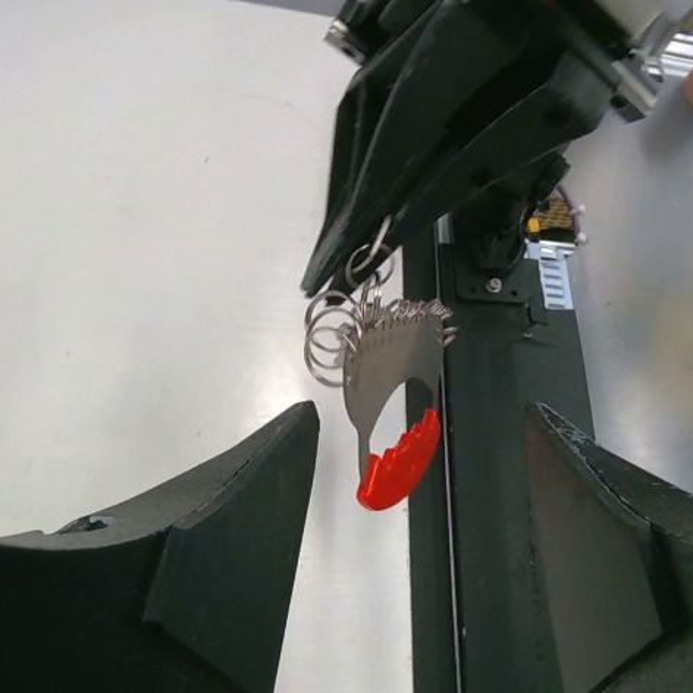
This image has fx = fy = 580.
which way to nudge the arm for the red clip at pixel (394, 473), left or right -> left
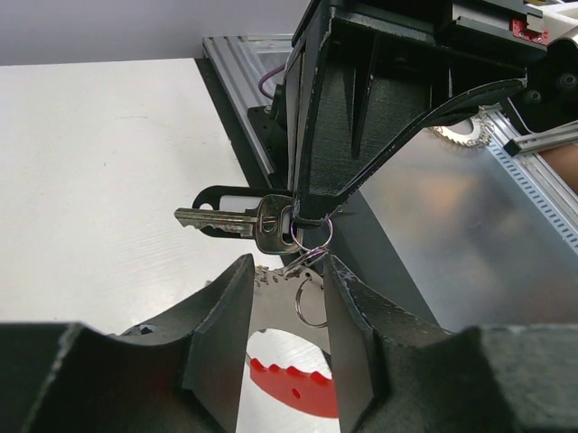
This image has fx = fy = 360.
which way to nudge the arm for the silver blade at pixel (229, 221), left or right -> left
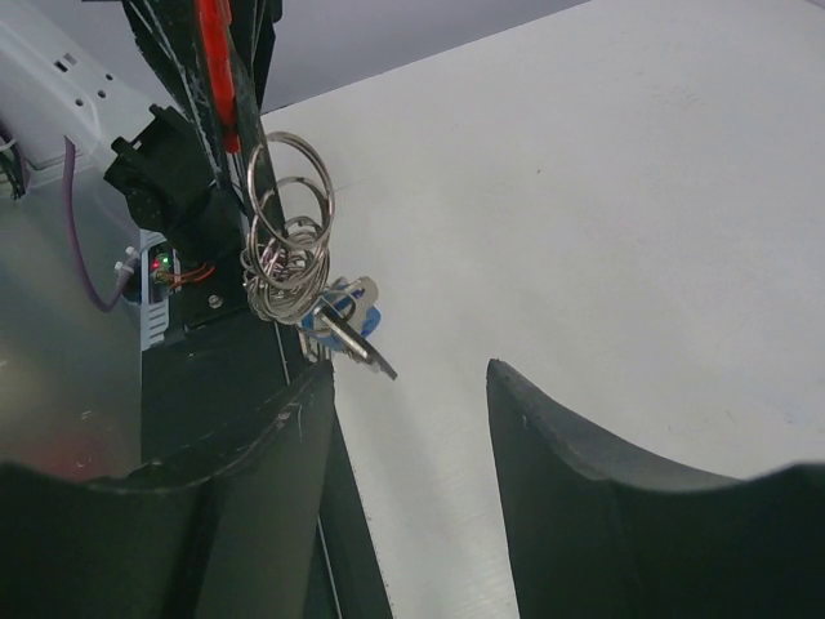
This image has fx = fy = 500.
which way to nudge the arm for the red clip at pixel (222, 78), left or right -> left
